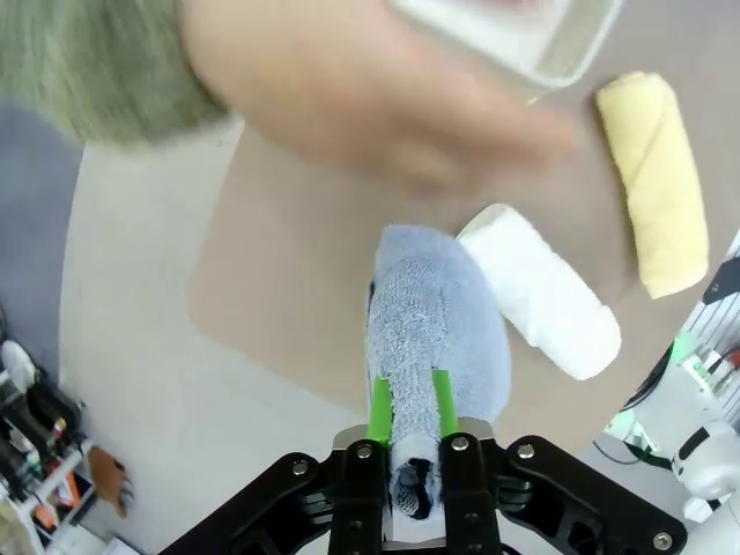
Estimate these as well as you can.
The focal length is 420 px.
Estimate the camera's range to the spot at (710, 456).
A. 0.9 ft
B. 2.0 ft
C. 0.6 ft
D. 1.3 ft
=> D. 1.3 ft
Is the spot at (571, 420) more in the foreground than the spot at (258, 442)?
A. Yes
B. No
=> A. Yes
Estimate the distance between the camera and the spot at (37, 150).
A. 4.7 ft
B. 21.3 ft
C. 10.1 ft
=> A. 4.7 ft
The spot at (582, 193) to the spot at (571, 420), how far?
A. 1.0 ft
B. 0.5 ft
=> A. 1.0 ft
The spot at (710, 456) is how far from the spot at (37, 150)?
A. 7.9 ft
B. 5.1 ft
C. 18.9 ft
D. 12.3 ft
=> A. 7.9 ft
farther from camera: the spot at (582, 193) or the spot at (143, 259)?
A. the spot at (582, 193)
B. the spot at (143, 259)
=> B. the spot at (143, 259)
